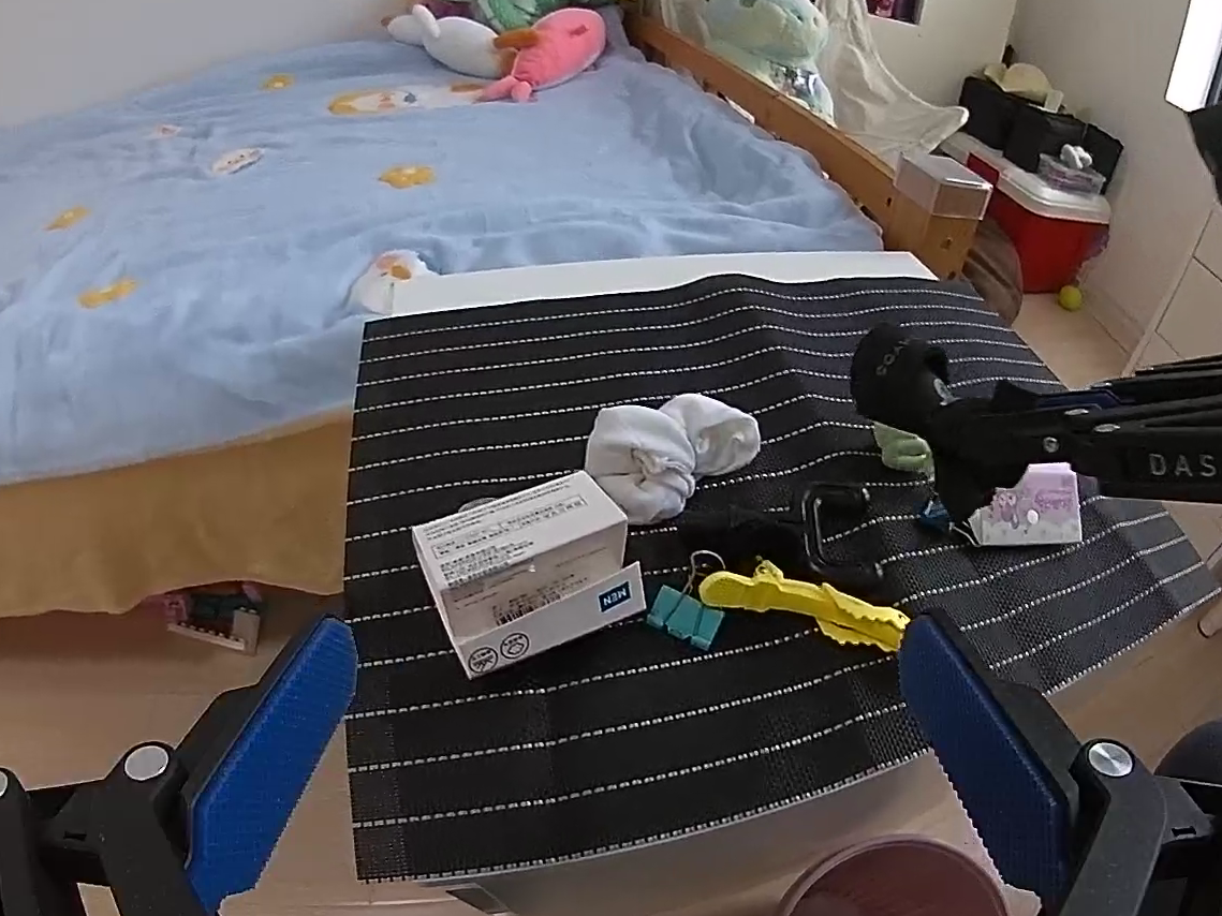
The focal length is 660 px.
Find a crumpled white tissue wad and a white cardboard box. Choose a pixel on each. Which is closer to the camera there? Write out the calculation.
Crumpled white tissue wad: pixel (665, 453), depth: about 26.2 cm
White cardboard box: pixel (526, 571), depth: about 20.2 cm
Depths: 20.2 < 26.2
Closer to the camera: white cardboard box
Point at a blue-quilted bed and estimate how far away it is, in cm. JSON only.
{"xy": [279, 217], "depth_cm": 61.8}
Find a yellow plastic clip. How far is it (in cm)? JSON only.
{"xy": [805, 608], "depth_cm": 23.2}
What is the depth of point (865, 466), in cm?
30.0
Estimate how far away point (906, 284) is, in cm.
44.0
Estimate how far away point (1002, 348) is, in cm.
39.7
